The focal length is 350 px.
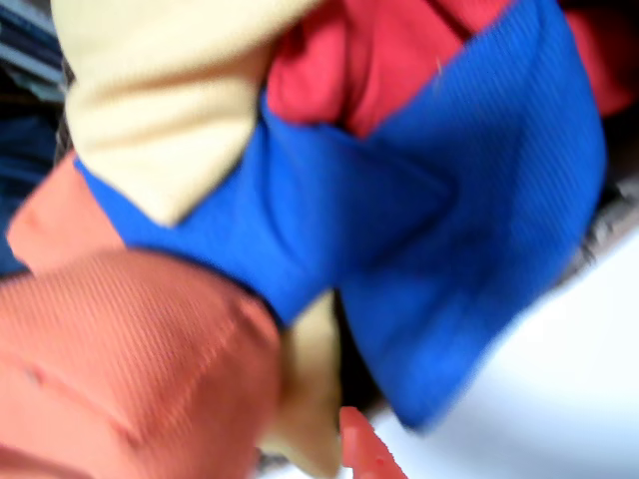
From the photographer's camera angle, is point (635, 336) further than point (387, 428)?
No

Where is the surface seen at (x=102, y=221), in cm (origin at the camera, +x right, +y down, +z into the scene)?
(-12.5, -1.4, 20.2)

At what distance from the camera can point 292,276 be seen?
15.7 centimetres

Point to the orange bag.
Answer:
[131,369]

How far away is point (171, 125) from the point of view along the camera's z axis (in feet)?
0.51

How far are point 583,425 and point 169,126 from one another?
270 millimetres

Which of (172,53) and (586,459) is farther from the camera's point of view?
(586,459)

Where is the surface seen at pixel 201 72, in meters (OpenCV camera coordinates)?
(-0.047, -0.070, 0.142)

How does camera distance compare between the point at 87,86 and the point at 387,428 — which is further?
the point at 387,428

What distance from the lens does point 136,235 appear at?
18.4 cm

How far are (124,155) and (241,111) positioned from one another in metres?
0.06

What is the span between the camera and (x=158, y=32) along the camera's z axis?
0.443 feet

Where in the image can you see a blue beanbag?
(448, 219)

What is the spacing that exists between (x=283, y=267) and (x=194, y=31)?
0.10 meters

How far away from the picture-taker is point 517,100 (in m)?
0.14

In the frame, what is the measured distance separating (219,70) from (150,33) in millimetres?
29

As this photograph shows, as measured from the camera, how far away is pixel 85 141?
16.4 cm

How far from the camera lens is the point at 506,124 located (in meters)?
0.14

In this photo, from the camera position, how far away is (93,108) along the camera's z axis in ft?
0.51
